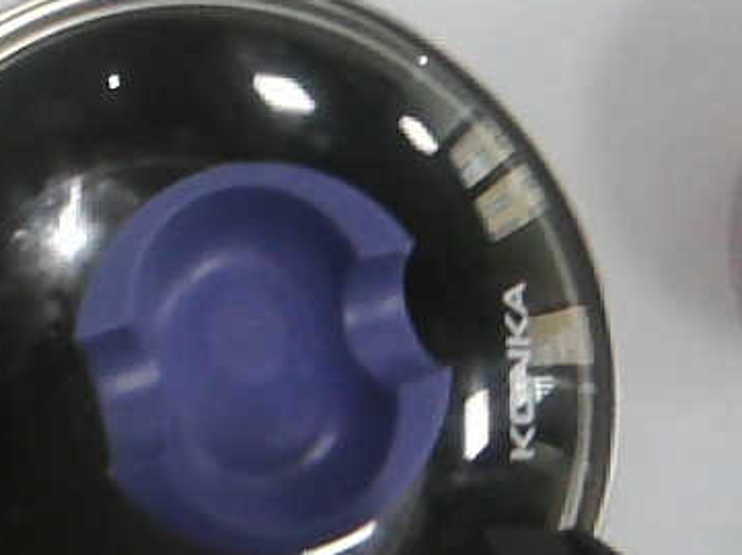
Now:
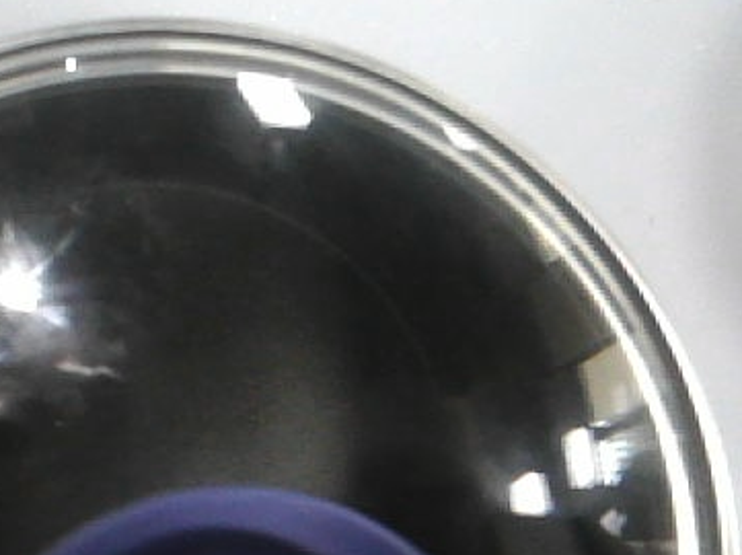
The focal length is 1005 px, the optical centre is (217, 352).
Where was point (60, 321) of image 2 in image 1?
hidden
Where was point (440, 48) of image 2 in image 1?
hidden
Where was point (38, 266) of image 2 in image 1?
[85, 223]
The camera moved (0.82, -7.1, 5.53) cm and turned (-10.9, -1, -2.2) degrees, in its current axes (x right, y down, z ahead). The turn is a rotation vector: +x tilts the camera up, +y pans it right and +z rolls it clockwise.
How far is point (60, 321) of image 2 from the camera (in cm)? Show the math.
Match in image 1: hidden, so can't triangulate
Estimated depth ≈ 21.3 cm
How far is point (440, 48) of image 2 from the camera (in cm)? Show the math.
Match in image 1: hidden, so can't triangulate
Estimated depth ≈ 24.0 cm
